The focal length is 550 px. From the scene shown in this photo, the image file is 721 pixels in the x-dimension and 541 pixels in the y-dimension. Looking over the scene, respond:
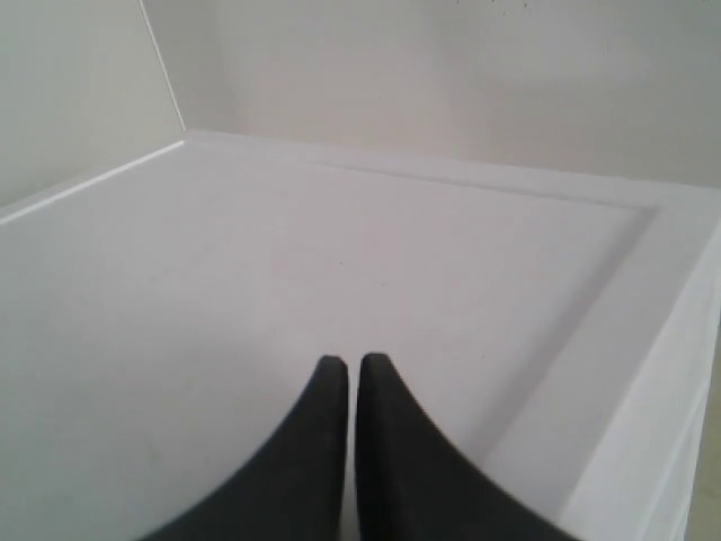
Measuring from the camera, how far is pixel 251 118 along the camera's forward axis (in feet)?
2.588

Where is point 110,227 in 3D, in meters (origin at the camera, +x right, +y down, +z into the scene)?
(-0.120, -0.009, 0.269)

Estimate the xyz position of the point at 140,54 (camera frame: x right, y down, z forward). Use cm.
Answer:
(-34.0, -29.8, 87.1)

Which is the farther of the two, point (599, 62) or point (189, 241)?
point (599, 62)

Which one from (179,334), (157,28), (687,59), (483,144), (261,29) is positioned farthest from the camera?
(157,28)

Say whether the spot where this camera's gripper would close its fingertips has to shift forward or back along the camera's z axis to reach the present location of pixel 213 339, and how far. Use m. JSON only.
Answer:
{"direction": "forward", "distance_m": 0.061}

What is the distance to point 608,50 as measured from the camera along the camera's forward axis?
0.407 metres

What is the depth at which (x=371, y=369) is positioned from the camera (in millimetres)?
108

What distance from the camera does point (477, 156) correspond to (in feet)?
1.753

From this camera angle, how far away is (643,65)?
15.55 inches

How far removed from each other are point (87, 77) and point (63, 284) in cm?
69.1

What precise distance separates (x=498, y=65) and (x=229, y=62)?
0.430 m

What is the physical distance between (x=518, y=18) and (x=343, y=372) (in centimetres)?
41.5

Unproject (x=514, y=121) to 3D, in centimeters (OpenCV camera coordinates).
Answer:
(13.6, -11.0, 48.9)

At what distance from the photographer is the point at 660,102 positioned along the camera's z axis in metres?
0.398

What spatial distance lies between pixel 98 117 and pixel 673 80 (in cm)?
75.0

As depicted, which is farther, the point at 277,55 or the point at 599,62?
the point at 277,55

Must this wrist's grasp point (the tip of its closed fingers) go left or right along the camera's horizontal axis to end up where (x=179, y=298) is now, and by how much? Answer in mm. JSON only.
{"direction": "left", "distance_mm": 66}

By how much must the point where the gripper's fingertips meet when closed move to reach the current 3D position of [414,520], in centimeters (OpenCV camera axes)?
(0.7, -0.2, -5.8)

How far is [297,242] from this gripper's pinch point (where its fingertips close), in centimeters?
11.1

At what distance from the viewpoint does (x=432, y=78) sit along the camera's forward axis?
1.743 ft

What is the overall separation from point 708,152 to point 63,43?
79.0cm

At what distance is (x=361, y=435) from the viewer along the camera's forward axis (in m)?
0.101

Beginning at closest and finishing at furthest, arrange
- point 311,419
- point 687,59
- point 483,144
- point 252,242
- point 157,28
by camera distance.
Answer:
1. point 311,419
2. point 252,242
3. point 687,59
4. point 483,144
5. point 157,28

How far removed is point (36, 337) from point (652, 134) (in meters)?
0.410

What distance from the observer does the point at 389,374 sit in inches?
4.16
